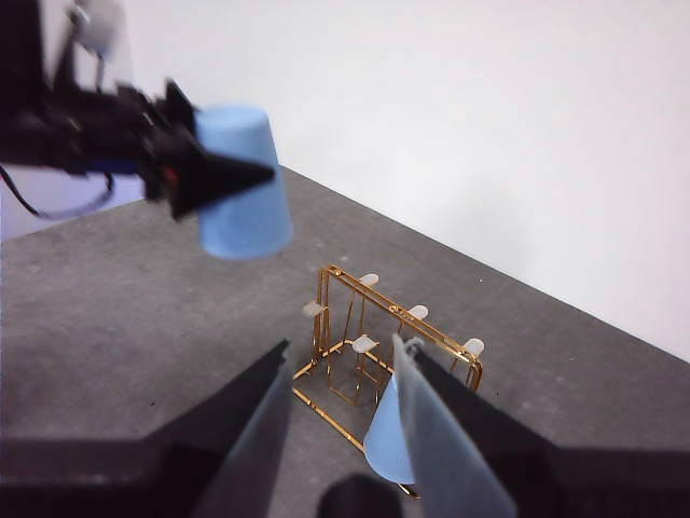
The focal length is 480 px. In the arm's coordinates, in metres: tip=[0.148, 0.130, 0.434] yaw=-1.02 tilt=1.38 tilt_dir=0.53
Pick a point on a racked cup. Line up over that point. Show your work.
Racked cup: at (387, 437)
Where the gripper would land: below the picture
Error right in the picture ≈ 0.081 m
Error up in the picture ≈ 0.235 m
Picture right, in the arm's axes = (cos(yaw), sin(yaw)) = (cos(-1.02), sin(-1.02)) = (0.523, -0.852)
Picture up, in the arm's axes = (-sin(yaw), cos(yaw)) = (0.852, 0.523)
Move = error right × picture right + error up × picture up = 0.081 × (0.523, -0.852) + 0.235 × (0.852, 0.523) = (0.243, 0.054) m
New position = tip + move = (0.148, 0.130) + (0.243, 0.054) = (0.391, 0.184) m
Length of the move = √(0.243² + 0.054²) = 0.249 m
Lined up before moving (within 0.02 m)? 0.249 ≥ 0.02, so no
